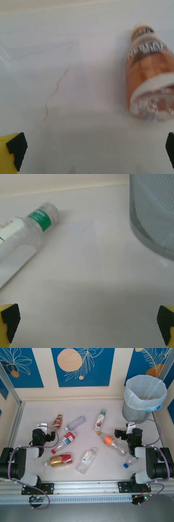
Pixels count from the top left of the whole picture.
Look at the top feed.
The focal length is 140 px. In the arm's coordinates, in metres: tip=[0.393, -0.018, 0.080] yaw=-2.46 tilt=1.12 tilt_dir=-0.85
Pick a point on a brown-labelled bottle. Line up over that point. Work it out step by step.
Brown-labelled bottle: at (155, 76)
Going straight down, the gripper lands at: (100, 160)
Offset right in the image ≈ 0.056 m
Offset up in the image ≈ 0.058 m
Image right, in the arm's axes = (cos(yaw), sin(yaw)) = (cos(-2.46), sin(-2.46)) = (-0.777, -0.630)
Image up, in the arm's axes = (-sin(yaw), cos(yaw)) = (0.630, -0.777)
Move = offset right · image right + offset up · image up = 0.056 · (-0.777, -0.630) + 0.058 · (0.630, -0.777) = (-0.007, -0.080) m
New position = tip + move = (0.393, -0.018) + (-0.007, -0.080) = (0.386, -0.098) m
Distance to move = √((-0.007)² + (-0.080)²) = 0.080 m
Lined up before the move (within 0.02 m)? 0.080 ≥ 0.02, so no
